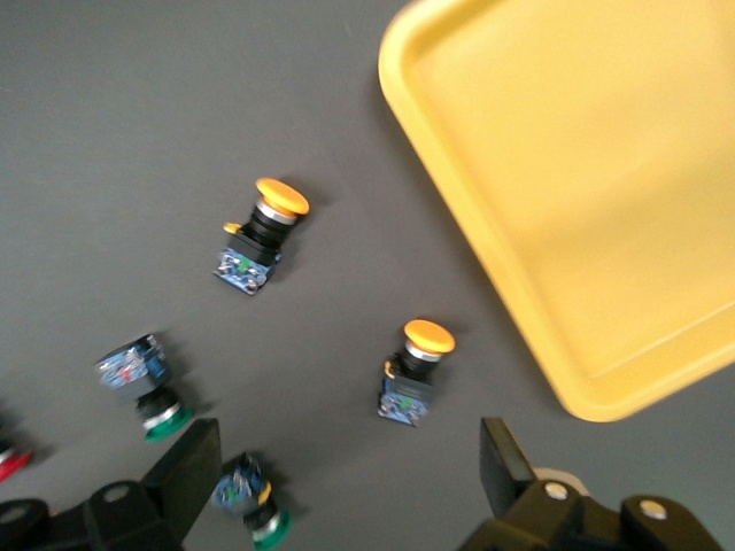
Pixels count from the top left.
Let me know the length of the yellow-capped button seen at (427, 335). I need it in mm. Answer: 39
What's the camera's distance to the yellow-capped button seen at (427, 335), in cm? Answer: 33.7
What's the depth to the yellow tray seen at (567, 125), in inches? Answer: 12.2
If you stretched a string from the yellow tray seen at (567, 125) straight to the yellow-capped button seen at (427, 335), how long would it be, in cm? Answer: 18.1
